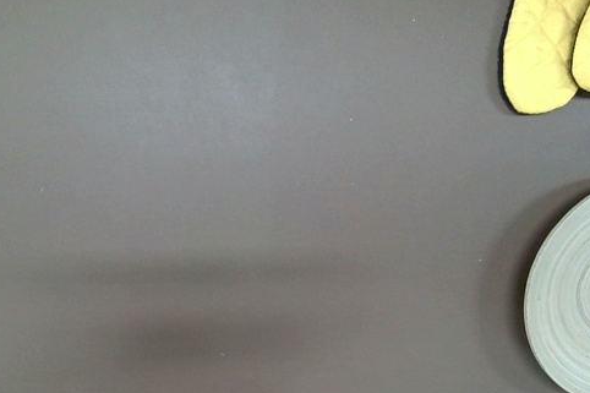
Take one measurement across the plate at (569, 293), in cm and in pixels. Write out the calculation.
Physical size ≈ 22.4 cm
Edges: (569, 213), (569, 391)
Size in the image = 391 − 213 = 178 px
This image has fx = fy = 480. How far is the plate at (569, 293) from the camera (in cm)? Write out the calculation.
Distance = focal length × physical size / size in the image = 480 × 22.4 / 178 = 60.4 cm
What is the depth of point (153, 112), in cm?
54.3
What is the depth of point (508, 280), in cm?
59.8
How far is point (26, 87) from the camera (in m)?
0.534
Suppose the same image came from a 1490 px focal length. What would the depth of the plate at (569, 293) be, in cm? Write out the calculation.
Distance = focal length × physical size / size in the image = 1490 × 22.4 / 178 = 187.5 cm
